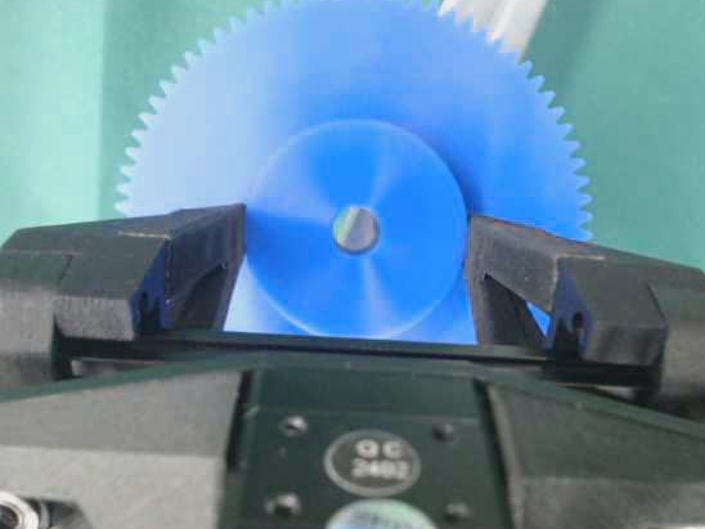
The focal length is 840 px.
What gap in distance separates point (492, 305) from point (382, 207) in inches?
1.46

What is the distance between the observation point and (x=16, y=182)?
0.895ft

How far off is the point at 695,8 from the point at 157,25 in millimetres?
169

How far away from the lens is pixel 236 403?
0.10 metres

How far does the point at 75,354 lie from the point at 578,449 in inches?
2.83

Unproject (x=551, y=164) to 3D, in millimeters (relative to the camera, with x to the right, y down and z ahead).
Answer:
(49, -25, 205)

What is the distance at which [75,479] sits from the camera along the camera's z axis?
87mm

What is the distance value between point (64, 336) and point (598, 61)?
0.20 m

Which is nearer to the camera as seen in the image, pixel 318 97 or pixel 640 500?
pixel 640 500

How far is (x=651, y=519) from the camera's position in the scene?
3.43 inches

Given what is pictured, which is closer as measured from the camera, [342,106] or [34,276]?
[34,276]

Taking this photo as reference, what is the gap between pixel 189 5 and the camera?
0.864ft

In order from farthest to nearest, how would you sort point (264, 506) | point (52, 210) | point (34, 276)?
1. point (52, 210)
2. point (34, 276)
3. point (264, 506)

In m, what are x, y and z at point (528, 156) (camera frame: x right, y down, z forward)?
(0.043, -0.026, 0.204)

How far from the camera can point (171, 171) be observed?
20.1 cm

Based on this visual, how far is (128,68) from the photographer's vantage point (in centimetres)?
26.8

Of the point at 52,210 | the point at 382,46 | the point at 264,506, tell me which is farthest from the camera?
the point at 52,210

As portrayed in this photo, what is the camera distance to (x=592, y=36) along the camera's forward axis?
0.27 m

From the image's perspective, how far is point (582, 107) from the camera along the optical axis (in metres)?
0.27

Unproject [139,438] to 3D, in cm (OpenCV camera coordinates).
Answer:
(-2.3, 1.9, 8.9)

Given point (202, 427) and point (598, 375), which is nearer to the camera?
point (202, 427)

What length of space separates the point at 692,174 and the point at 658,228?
2.1cm
